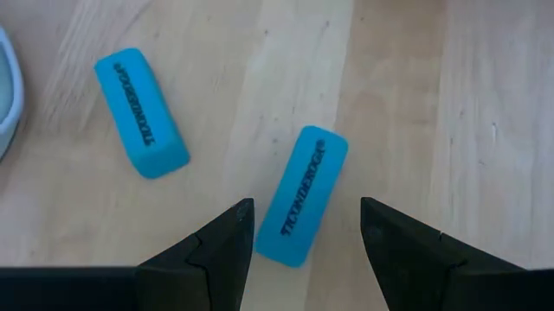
The light-blue rectangular eraser block near (289, 228) appears at a camera distance of 4 inches.
